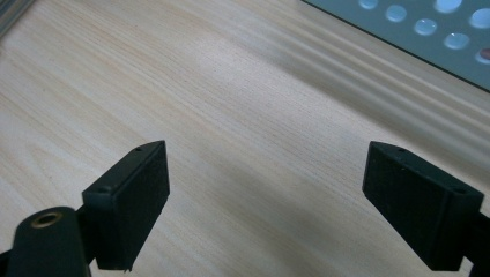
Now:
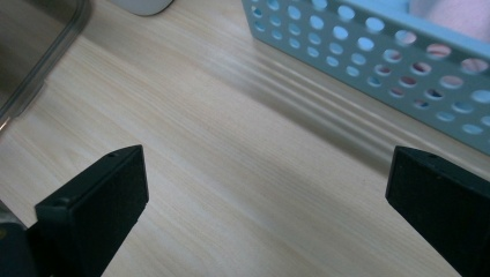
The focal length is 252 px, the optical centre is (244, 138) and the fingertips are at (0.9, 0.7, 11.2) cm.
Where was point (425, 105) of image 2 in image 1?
out of view
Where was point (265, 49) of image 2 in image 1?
[313, 14]
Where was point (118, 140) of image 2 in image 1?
[107, 132]
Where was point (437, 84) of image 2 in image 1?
out of view
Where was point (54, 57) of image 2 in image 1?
[12, 14]
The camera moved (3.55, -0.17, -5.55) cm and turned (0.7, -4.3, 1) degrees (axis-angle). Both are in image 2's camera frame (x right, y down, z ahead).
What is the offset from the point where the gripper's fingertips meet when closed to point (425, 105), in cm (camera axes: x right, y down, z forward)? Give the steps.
In image 1: out of view, so can't triangulate
Depth ≈ 15.3 cm
Right of the camera = (x − centre x) × depth / focal length = (425 − 244) × 15.3 / 252 = 11.0 cm
Down from the camera = (y − centre y) × depth / focal length = (105 − 138) × 15.3 / 252 = -2.0 cm
Offset = (right, down, depth) − fingertips = (11.0, -2.0, 15.3) − (0.9, 0.7, 11.2) = (10.1, -2.7, 4.1) cm
Between the fingers? no
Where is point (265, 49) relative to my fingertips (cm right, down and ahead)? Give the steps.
In image 1: (313, 14)
Lens distortion: small
With the camera's turn undone = (313, 14) rotated by (-0.7, 4.3, -1) degrees = (331, 14)
Shift in x = 331 − 265 = 66 px
Pixels from centre = 331 − 244 = 87 px
Depth = (focal length × move right − pixels from centre × move ahead) / shift = (252 × 3.55 − 87 × (-5.55)) / 66 = (894.6 − (-482.85)) / 66 = 1377.45 / 66 = 20.9 cm
Right of the camera = (x − centre x) × depth / focal length = (265 − 244) × 20.9 / 252 = 1.7 cm
Down from the camera = (y − centre y) × depth / focal length = (49 − 138) × 20.9 / 252 = -7.4 cm
Offset = (right, down, depth) − fingertips = (1.7, -7.4, 20.9) − (0.9, 0.7, 11.2) = (0.8, -8.1, 9.7) cm
Between the fingers? no
